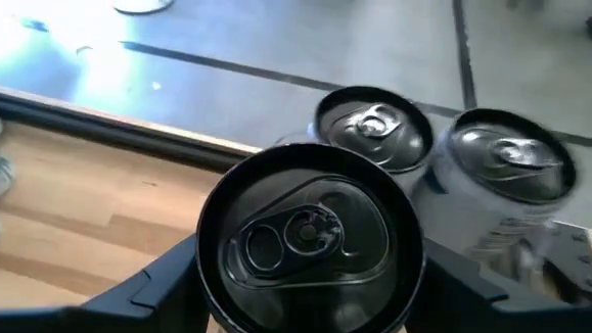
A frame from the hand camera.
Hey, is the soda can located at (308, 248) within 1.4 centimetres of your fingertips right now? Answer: no
